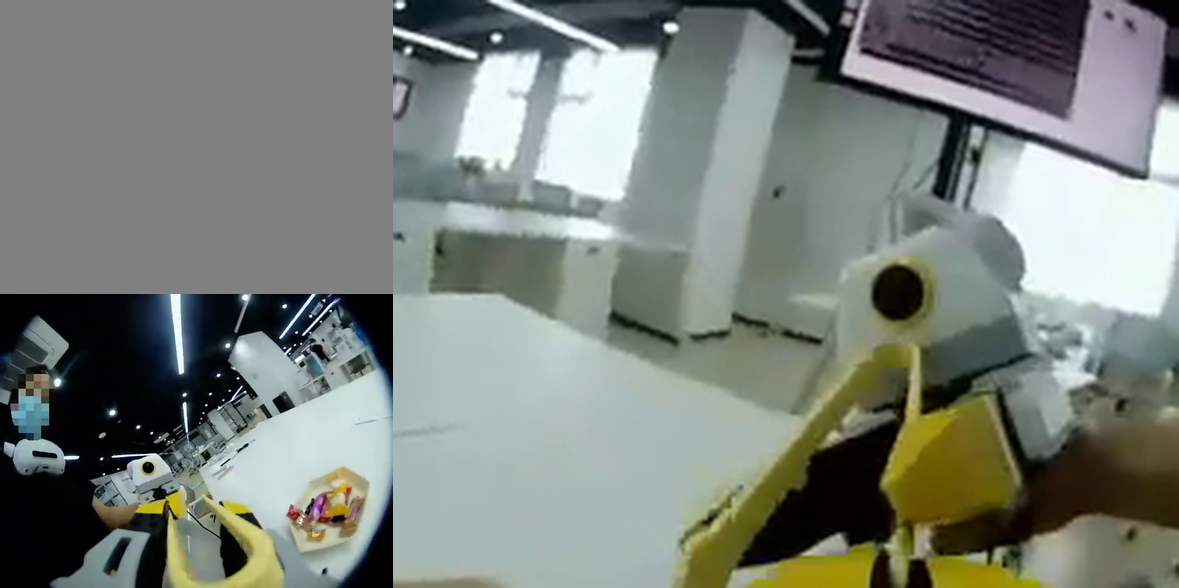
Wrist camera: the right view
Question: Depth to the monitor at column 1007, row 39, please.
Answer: 0.92 m

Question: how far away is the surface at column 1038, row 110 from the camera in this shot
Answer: 0.92 m

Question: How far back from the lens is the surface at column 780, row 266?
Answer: 5.09 m

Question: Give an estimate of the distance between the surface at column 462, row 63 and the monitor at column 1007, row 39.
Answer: 5.42 m

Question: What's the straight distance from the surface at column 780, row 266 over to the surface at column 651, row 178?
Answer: 1.31 m

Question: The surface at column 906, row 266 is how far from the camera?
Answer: 0.24 m

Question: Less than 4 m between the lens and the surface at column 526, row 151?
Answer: no

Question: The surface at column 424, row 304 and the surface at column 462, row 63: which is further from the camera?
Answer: the surface at column 462, row 63

